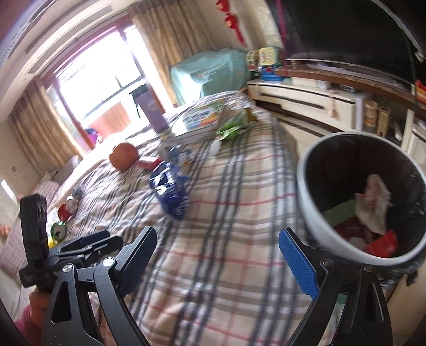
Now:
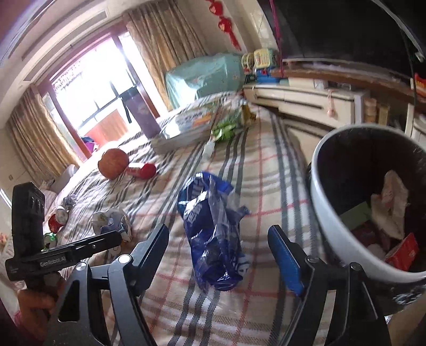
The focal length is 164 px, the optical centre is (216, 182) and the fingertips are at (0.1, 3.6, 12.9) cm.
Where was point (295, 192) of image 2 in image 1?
[285, 187]
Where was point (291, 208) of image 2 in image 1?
[281, 199]
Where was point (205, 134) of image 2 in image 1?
[211, 133]
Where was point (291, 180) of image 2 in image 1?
[283, 177]
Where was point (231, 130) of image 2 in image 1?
[235, 131]
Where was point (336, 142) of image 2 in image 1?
[325, 147]
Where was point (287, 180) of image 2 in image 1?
[280, 176]
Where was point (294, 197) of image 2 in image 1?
[284, 191]
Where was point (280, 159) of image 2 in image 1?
[276, 159]
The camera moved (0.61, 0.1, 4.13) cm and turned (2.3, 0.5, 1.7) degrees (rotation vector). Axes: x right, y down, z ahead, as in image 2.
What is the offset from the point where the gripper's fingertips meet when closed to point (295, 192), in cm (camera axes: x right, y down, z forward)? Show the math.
Match in image 1: (285, 187)
Lens distortion: too large to triangulate
Depth by eye ≈ 14.4 cm
Right of the camera ≈ 7.5 cm
Down from the camera ≈ 0.9 cm
Offset = (right, down, depth) − fingertips = (7.5, 0.9, 14.4) − (0.1, 3.6, 12.9) = (7.4, -2.7, 1.5) cm
Would closing now pinch that exact spot? no
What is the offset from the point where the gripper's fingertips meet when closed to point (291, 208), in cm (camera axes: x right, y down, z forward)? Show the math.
Match in image 1: (281, 199)
Lens distortion: too large to triangulate
Depth by eye ≈ 13.6 cm
Right of the camera ≈ 6.8 cm
Down from the camera ≈ 2.3 cm
Offset = (right, down, depth) − fingertips = (6.8, 2.3, 13.6) − (0.1, 3.6, 12.9) = (6.7, -1.3, 0.7) cm
Would closing now pinch that exact spot? no
